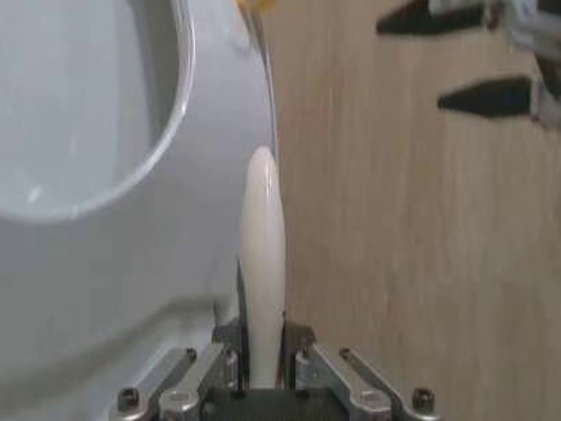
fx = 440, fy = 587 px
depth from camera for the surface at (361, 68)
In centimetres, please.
63.9 cm or so.
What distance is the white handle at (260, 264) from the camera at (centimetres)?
The depth is 17.6 cm.
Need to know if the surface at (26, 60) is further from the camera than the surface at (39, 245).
Yes.
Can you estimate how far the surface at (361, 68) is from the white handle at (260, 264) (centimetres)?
Roughly 50.9 cm in a straight line.
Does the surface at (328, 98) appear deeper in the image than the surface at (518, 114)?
Yes.
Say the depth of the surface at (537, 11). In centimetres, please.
Around 21.4 cm.
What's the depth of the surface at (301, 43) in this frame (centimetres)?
70.2 cm or so.
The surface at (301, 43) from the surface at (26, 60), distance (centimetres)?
About 48.3 cm apart.
